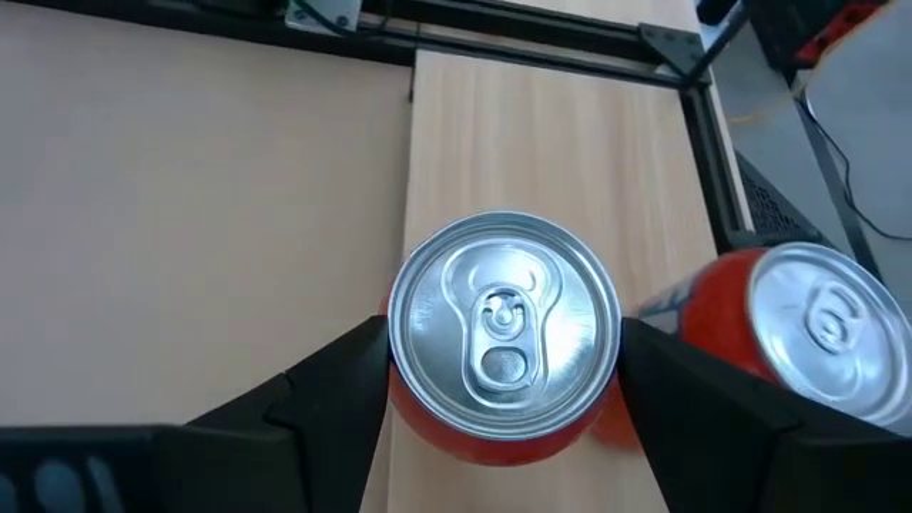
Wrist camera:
Question: Robot, how far are your fingertips from the red can @ column 502, row 342 in centimetres? Just the number.
Answer: 0.9

